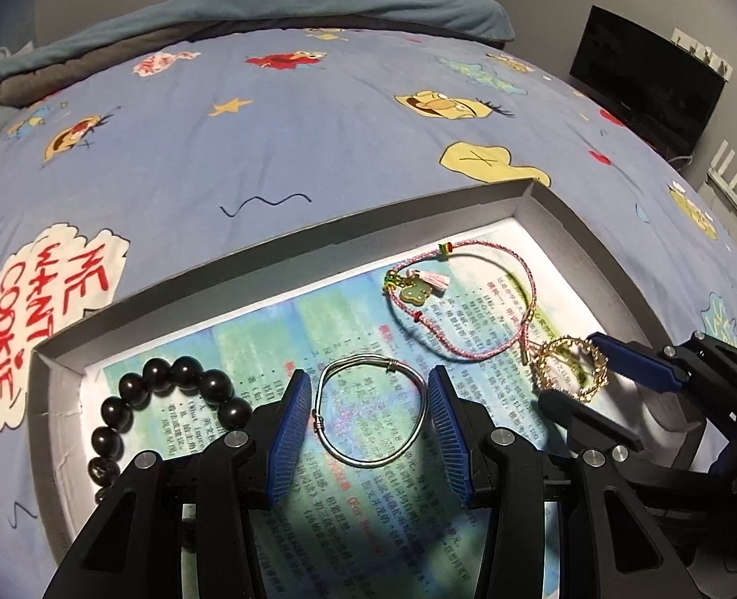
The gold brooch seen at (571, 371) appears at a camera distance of 0.14 m.
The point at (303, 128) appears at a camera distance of 0.25 m.
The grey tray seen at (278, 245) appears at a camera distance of 0.13 m.
